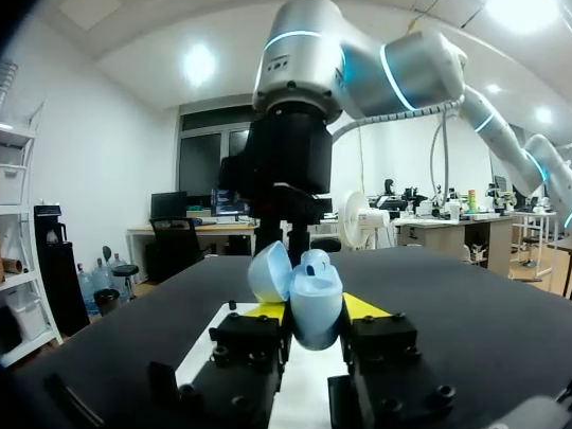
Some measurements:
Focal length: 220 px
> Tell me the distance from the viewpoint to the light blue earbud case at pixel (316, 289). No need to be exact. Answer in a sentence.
I'd estimate 101mm.
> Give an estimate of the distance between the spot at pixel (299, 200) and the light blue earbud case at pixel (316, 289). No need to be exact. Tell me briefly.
Close to 101mm.
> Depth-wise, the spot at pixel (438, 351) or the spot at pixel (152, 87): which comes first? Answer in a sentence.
It's the spot at pixel (438, 351).
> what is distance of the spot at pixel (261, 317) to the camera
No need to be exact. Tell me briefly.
Depth: 91mm.
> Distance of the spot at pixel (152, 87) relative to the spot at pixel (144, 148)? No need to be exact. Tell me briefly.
Around 780mm.
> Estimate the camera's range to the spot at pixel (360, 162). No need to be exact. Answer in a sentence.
It's roughly 2554mm from the lens.
